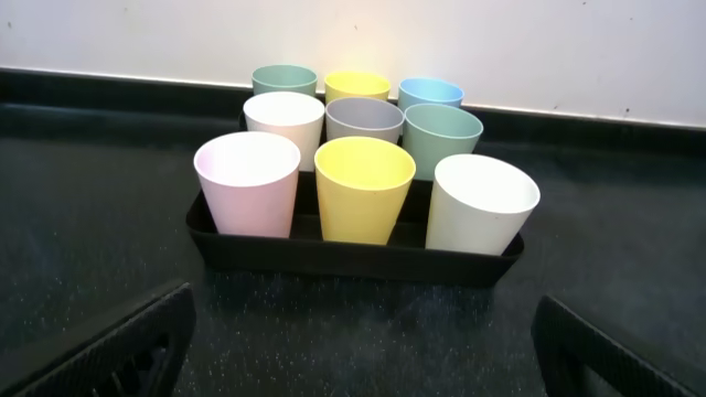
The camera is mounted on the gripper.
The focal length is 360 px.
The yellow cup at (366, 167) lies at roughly 0.307 m from the camera.
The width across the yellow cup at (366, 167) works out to 0.065 m.
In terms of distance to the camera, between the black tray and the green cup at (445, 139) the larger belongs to the green cup.
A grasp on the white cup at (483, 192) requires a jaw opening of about 0.068 m.
